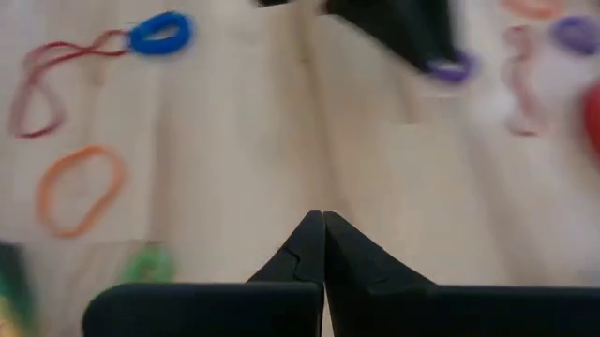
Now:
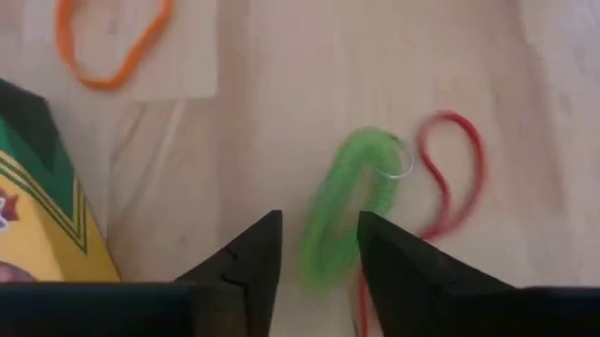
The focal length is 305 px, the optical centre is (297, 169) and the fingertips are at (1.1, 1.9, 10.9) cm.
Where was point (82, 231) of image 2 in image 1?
out of view
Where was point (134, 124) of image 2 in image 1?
[86, 261]
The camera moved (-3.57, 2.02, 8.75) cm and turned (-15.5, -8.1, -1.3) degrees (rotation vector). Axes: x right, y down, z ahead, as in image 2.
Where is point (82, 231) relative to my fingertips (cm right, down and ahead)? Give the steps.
In image 1: out of view, so can't triangulate
Estimated depth ≈ 11.3 cm
Right of the camera = (x - centre x) · depth / focal length = (82 - 297) · 11.3 / 305 = -8.0 cm
Down from the camera = (y - centre y) · depth / focal length = (231 - 169) · 11.3 / 305 = 2.3 cm
Offset = (right, down, depth) - fingertips = (-8.0, 2.3, 11.3) - (1.1, 1.9, 10.9) = (-9.1, 0.4, 0.4) cm
Between the fingers? no
